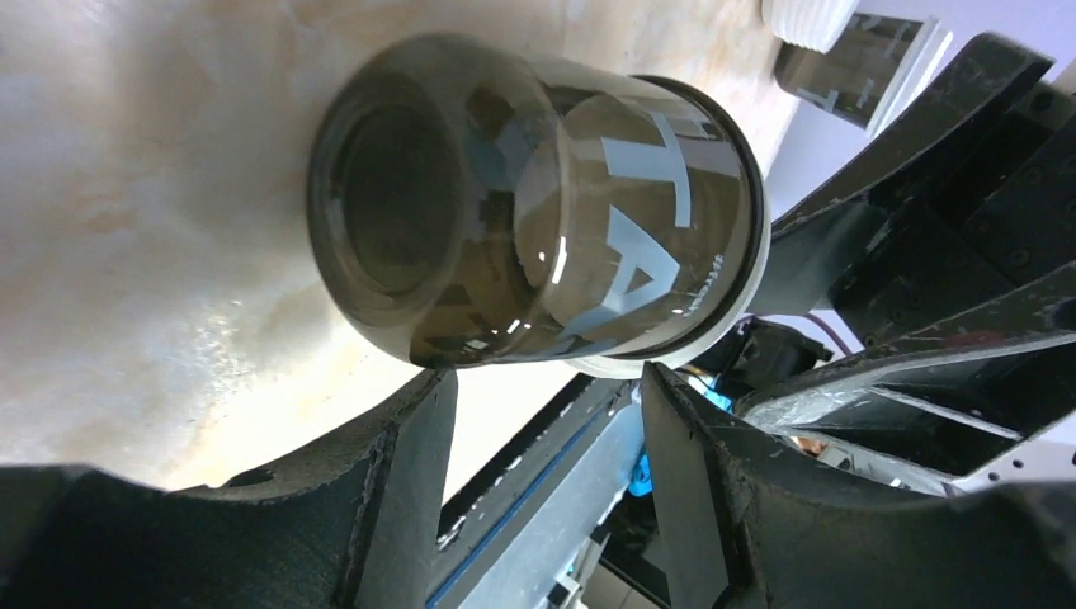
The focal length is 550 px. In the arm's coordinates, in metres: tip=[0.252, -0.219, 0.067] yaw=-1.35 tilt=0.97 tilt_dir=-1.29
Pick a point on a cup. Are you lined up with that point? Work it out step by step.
Cup: pixel (539, 216)
Going straight down, the gripper lands at: (399, 292)
Gap right in the image ≈ -0.007 m, ignoring height (the point only appears right of the landing spot because of the viewpoint)
Gap up in the image ≈ 0.060 m
Image right, in the arm's axes = (cos(yaw), sin(yaw)) = (cos(-1.35), sin(-1.35)) = (0.219, -0.976)
Image up, in the arm's axes = (-sin(yaw), cos(yaw)) = (0.976, 0.219)
Move = gap right * image right + gap up * image up = -0.007 * (0.219, -0.976) + 0.060 * (0.976, 0.219) = (0.057, 0.020) m
New position = tip + move = (0.252, -0.219) + (0.057, 0.020) = (0.309, -0.199) m
Length of the move = sqrt(0.057^2 + 0.020^2) = 0.060 m
Lined up (within 0.02 m)? 0.060 >= 0.02, so no
